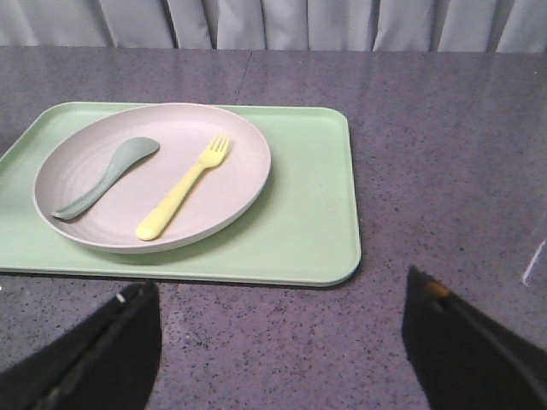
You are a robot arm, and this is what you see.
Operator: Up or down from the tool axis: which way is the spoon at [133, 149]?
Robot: down
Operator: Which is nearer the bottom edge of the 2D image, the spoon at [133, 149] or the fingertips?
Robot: the fingertips
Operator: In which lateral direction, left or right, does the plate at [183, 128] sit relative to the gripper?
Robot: left
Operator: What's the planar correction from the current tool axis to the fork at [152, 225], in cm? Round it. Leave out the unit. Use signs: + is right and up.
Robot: -11, -9
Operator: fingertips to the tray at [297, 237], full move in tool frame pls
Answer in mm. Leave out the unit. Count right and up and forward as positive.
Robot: 19, -96, 241
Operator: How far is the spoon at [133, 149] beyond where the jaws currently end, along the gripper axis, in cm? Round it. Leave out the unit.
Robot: 34
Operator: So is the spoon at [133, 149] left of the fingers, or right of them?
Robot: left
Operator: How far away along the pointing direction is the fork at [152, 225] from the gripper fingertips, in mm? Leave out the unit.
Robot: 245
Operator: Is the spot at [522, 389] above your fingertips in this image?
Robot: no
